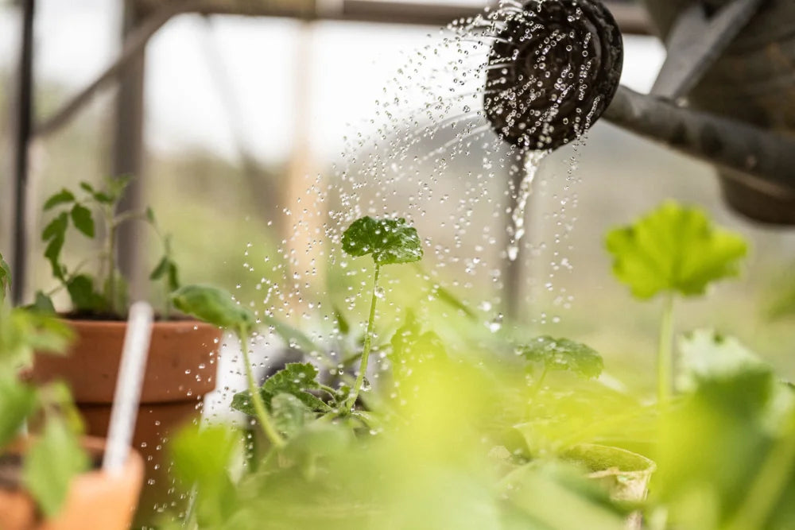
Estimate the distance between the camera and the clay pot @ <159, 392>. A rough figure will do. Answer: roughly 0.74 m
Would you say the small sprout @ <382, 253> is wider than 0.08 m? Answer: no
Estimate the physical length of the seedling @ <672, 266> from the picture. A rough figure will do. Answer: roughly 0.09 m
